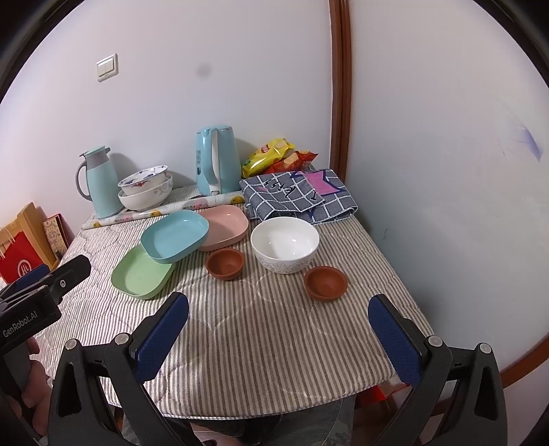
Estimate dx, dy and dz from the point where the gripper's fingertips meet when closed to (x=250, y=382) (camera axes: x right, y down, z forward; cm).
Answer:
(-3.9, 16.5, 10.4)

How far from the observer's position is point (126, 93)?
1.506ft

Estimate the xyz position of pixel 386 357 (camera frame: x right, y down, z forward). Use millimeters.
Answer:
(162, 187, 247)

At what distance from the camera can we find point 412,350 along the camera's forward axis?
2.45 inches

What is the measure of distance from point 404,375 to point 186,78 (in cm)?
79.7

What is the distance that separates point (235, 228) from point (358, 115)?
538mm

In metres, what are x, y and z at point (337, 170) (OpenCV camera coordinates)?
(0.230, -0.248, 0.785)

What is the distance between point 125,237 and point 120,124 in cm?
42.0

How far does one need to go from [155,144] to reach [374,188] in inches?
29.61

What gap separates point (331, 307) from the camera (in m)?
0.326

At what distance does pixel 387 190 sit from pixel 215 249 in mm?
484

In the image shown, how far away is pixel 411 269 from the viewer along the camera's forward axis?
478 mm

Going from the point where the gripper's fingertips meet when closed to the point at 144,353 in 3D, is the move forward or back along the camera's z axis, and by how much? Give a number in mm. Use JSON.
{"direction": "back", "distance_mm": 68}

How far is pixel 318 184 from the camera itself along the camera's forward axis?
55.4 centimetres

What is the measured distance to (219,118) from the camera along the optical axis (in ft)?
2.018

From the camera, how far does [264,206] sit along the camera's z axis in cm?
47.1

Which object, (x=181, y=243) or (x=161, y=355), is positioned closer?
(x=161, y=355)

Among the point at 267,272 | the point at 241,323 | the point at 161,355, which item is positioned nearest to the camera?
the point at 161,355

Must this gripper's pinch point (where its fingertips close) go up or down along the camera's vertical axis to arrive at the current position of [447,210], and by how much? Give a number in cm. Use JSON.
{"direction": "up", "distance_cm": 8.4}

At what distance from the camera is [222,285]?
0.365m

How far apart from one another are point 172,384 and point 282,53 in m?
0.884

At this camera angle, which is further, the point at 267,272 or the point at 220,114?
the point at 220,114

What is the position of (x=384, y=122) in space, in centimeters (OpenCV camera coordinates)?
(29.4, -30.8, 47.8)

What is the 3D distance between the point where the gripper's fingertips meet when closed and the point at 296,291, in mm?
236

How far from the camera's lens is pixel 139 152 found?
59.8 centimetres

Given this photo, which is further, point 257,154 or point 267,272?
point 257,154

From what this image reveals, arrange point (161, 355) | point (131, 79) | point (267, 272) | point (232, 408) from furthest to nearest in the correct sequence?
point (131, 79) > point (267, 272) > point (232, 408) > point (161, 355)
